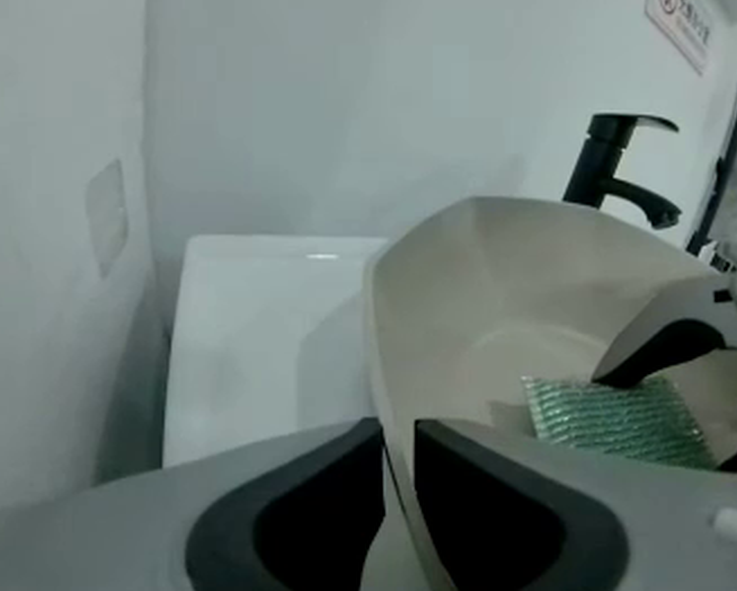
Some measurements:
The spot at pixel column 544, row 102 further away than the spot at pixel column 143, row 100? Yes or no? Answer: yes
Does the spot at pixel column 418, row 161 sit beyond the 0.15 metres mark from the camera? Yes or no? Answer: yes
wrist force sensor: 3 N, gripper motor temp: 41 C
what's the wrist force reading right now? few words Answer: 3 N at the wrist
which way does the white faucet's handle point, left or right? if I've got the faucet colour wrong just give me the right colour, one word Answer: Black
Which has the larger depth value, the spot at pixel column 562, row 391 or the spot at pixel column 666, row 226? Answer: the spot at pixel column 666, row 226
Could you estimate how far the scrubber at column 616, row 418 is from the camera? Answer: 0.159 metres
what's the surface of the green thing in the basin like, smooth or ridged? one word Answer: Ridged
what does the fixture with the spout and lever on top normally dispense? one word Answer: Water
